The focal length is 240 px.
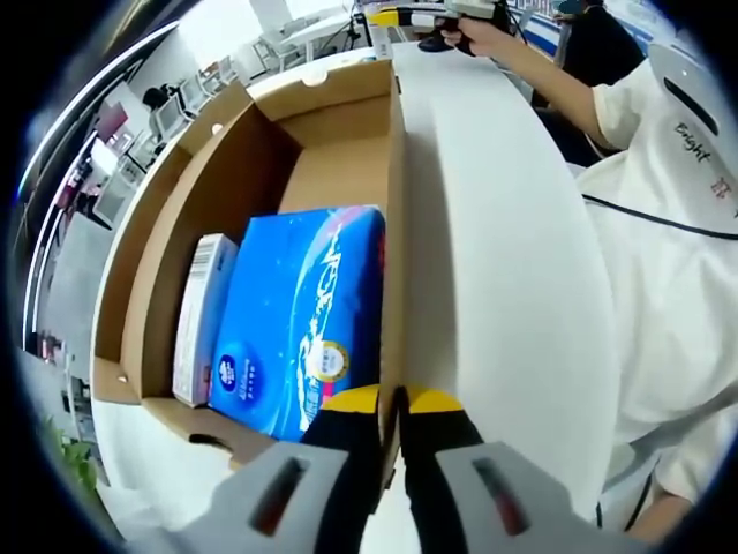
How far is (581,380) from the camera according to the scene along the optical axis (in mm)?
122

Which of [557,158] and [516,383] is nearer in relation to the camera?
[516,383]

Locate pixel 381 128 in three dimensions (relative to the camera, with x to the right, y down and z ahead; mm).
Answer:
(-4, -164, 228)

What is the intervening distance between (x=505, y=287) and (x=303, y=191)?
0.665ft

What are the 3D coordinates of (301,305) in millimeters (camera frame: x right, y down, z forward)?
(-41, 12, 114)

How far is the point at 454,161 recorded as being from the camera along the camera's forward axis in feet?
0.693

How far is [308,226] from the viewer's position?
0.132 m

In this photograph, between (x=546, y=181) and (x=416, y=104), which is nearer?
(x=546, y=181)

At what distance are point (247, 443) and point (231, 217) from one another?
0.577 ft

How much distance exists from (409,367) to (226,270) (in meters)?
0.140

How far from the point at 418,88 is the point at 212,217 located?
0.331 metres

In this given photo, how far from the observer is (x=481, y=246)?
17.4cm

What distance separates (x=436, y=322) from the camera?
0.525 feet

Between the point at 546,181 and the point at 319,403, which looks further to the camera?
the point at 546,181

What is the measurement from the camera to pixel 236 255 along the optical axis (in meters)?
0.152

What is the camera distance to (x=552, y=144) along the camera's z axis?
20.3 centimetres

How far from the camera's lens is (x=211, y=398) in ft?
0.355

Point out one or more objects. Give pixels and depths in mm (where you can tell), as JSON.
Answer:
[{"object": "open shoe box", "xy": [394, 208]}, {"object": "blue tissue pack", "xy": [302, 317], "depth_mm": 112}]
